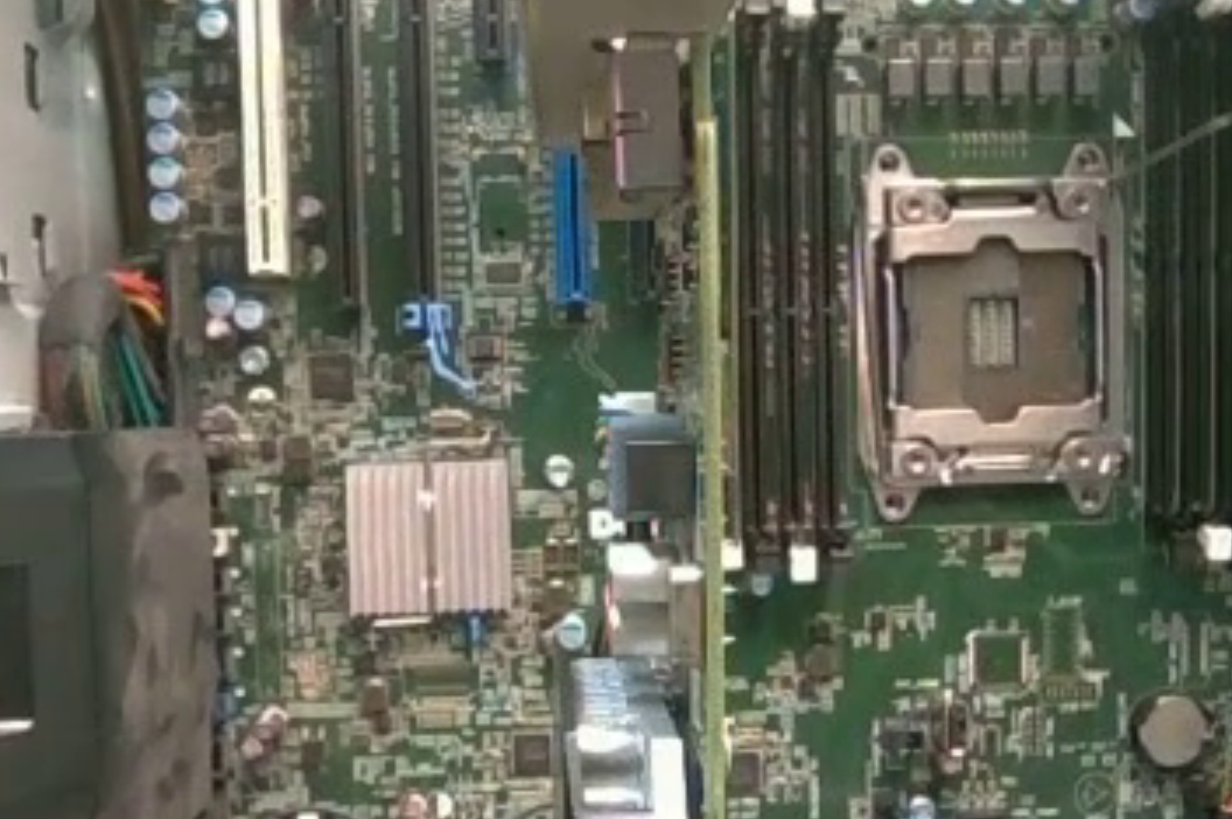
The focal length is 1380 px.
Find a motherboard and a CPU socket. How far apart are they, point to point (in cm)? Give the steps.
Motherboard: pixel (1009, 124), depth ~ 38.0 cm
CPU socket: pixel (985, 281), depth ~ 38.0 cm
Gap in the image plane ~ 4.4 cm
Depth gap = 38.0 - 38.0 = 0.0 cm
Total distance = sqrt(gap in the image plane**2 + depth gap**2) = sqrt(4.4**2 + 0.0**2) = 4.4 cm
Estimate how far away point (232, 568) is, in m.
0.38
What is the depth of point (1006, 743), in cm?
39.1
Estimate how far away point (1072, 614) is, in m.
0.39
